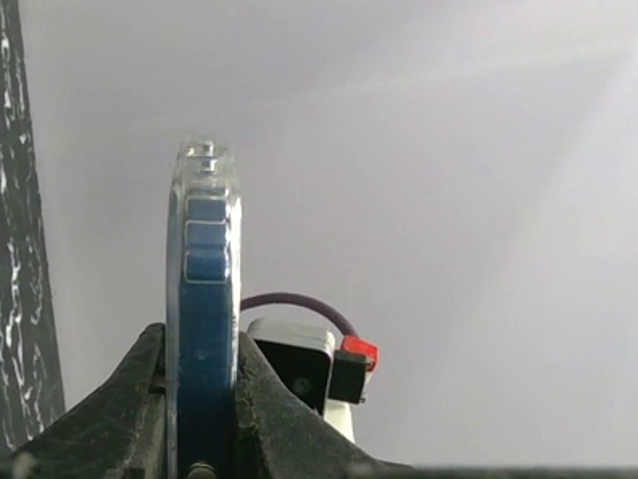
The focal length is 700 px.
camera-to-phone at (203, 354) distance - 10.4 centimeters
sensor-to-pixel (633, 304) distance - 81.4 centimeters
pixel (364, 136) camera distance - 84.7 centimeters
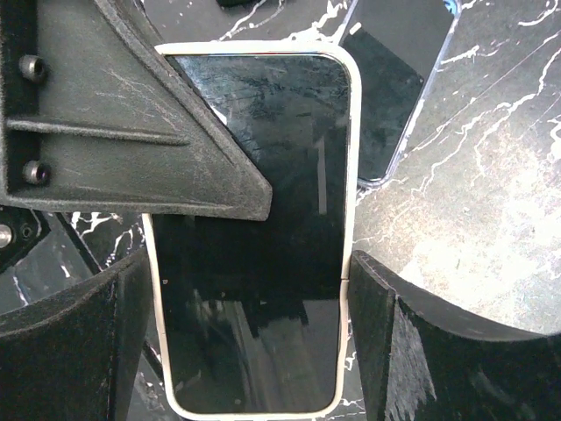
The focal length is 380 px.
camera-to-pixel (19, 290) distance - 31.5 centimeters
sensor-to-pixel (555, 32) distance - 26.1 centimeters
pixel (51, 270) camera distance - 31.5 centimeters
